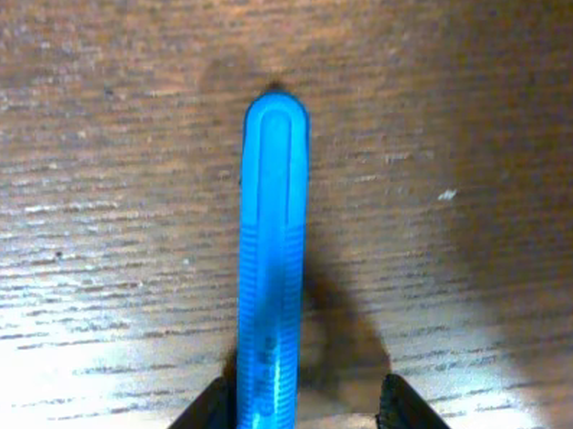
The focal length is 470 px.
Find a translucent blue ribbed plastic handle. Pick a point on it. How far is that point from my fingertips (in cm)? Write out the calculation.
Where the fingertips would meet: at (309, 400), depth ~ 9.5 cm
Translucent blue ribbed plastic handle: at (274, 159), depth ~ 7.5 cm
Forward = object depth - fingertip depth = 7.5 - 9.5 = -2.0 cm
Right of the fingertips ~ -0.5 cm
Down from the fingertips ~ -4.6 cm
Straight-line distance = sqrt(forward**2 + right**2 + down**2) = sqrt((-2.0)**2 + (-0.5)**2 + (-4.6)**2) = 5.0 cm
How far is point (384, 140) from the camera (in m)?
0.08
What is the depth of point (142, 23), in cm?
7.4
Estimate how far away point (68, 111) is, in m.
0.08
